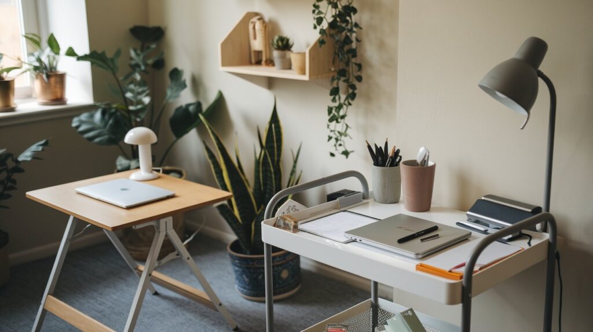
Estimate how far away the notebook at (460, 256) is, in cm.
163.9
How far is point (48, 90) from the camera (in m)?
3.586
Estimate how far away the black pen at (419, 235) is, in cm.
178.5
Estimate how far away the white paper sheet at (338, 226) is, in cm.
194.3
